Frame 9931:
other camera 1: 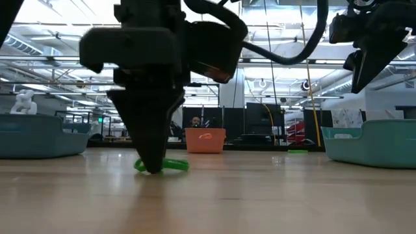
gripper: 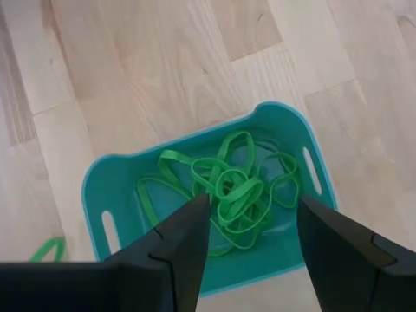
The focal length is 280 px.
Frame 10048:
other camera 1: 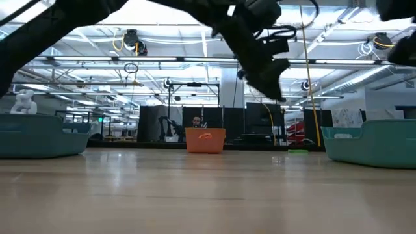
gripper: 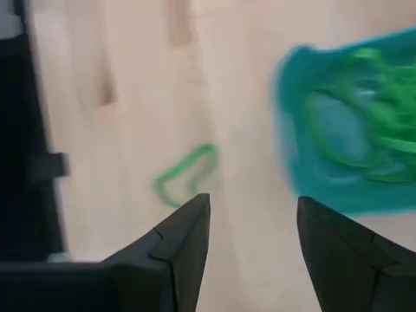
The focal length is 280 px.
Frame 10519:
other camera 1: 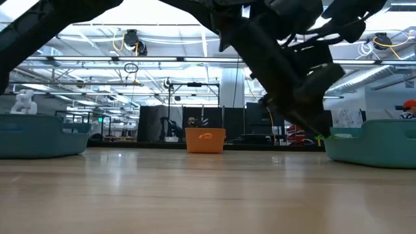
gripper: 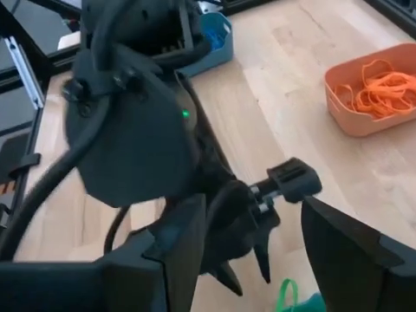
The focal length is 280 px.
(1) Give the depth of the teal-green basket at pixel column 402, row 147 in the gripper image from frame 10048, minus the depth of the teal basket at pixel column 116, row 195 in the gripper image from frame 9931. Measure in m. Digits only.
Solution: -0.033
